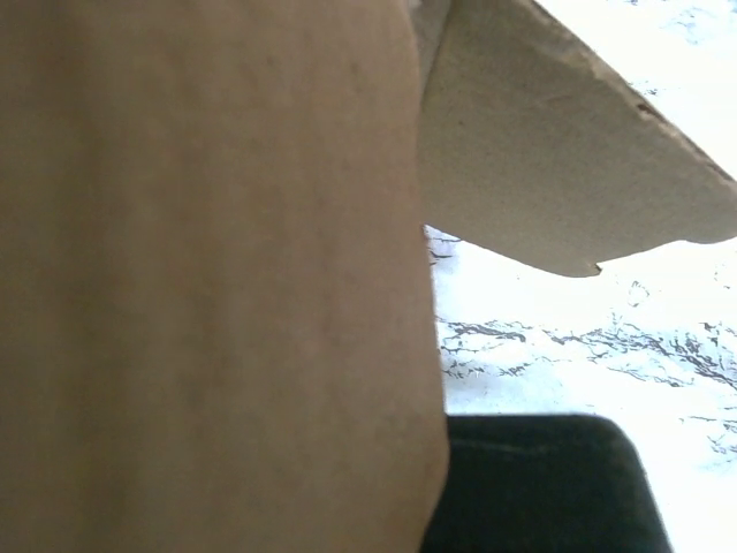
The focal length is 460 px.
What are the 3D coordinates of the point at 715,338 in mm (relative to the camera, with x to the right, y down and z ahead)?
(137, 24, 177)

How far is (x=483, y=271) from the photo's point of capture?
0.611ft

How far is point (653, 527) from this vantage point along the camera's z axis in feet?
0.097

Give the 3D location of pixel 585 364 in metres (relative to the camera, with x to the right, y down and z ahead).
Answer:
(0.087, 0.035, 0.182)

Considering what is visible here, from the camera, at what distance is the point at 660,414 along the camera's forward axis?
179 mm

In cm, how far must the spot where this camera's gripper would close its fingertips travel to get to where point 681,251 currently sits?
13.7

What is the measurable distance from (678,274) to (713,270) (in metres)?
0.013

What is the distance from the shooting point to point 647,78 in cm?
18.1

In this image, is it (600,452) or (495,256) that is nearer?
(600,452)

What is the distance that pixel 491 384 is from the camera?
0.185m

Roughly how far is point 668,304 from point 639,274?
16mm

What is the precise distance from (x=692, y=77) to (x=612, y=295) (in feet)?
0.304

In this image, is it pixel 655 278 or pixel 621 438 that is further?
pixel 655 278

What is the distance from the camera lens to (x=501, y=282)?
0.608 feet

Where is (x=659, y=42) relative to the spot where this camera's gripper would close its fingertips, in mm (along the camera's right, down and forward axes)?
(123, -113, 31)

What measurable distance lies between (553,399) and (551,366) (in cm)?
1.3

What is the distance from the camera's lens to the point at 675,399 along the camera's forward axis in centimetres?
17.9

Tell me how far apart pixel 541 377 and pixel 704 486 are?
0.076 meters

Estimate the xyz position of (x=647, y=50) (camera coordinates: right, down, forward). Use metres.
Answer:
(0.112, -0.092, 0.181)

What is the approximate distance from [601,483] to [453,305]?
0.157 m

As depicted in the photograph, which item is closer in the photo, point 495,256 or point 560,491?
point 560,491

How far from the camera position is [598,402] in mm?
181

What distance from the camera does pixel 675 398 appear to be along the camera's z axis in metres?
0.179

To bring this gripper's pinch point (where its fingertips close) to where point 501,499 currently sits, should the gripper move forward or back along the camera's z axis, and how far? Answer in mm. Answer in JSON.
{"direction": "back", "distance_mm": 119}
